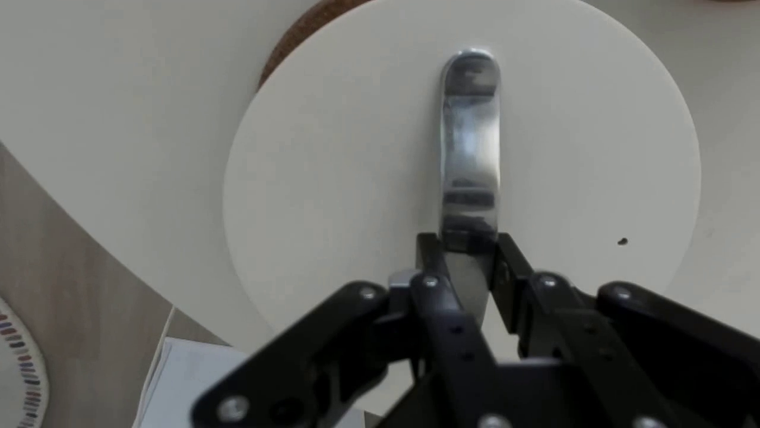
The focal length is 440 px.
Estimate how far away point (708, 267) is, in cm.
38.1
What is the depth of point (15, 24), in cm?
23.1
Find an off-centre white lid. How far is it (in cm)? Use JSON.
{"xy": [331, 182], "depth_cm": 18.8}
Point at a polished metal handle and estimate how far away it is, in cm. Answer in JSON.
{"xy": [471, 87], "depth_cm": 16.0}
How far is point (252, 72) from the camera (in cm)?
25.2
